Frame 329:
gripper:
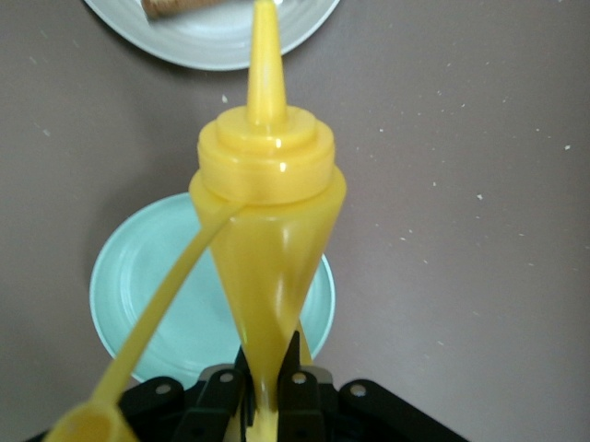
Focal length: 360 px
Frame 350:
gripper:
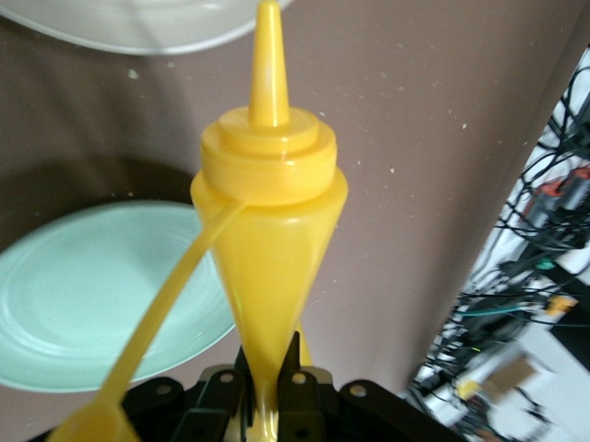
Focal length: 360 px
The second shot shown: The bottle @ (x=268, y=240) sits 10.0 centimeters from the camera.
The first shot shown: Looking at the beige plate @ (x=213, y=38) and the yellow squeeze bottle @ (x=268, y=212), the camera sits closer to the yellow squeeze bottle.
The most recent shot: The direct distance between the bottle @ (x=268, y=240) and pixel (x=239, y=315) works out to 3.0 centimeters.
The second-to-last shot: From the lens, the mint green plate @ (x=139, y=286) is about 30.5 centimeters away.
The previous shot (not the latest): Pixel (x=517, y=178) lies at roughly 32.0 centimeters from the camera.
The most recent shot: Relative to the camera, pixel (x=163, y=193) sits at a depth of 24.1 centimeters.
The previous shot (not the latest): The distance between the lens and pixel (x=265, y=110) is 9.6 centimeters.
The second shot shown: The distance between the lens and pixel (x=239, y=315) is 11.4 centimeters.
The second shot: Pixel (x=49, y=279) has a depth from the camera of 23.7 centimeters.
